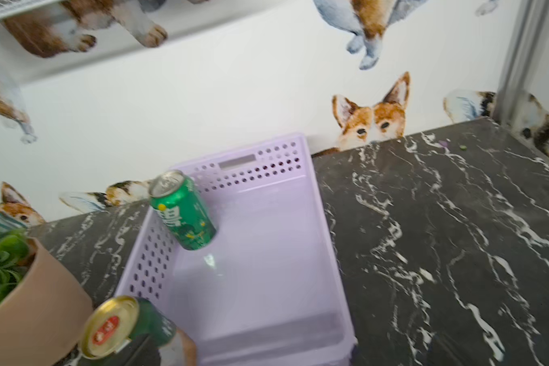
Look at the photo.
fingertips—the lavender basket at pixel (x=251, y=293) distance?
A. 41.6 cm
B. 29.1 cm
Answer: B
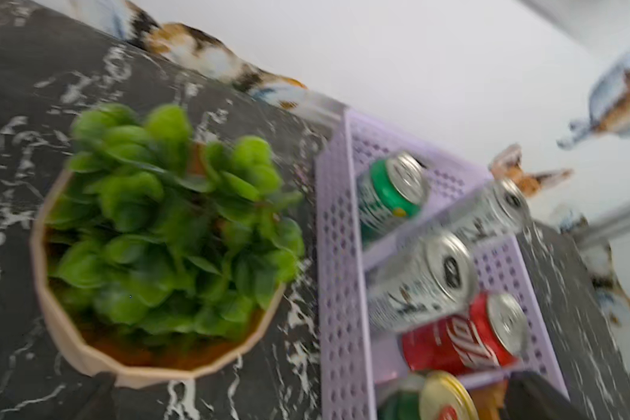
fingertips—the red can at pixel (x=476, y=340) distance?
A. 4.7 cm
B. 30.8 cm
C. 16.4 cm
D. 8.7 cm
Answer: B
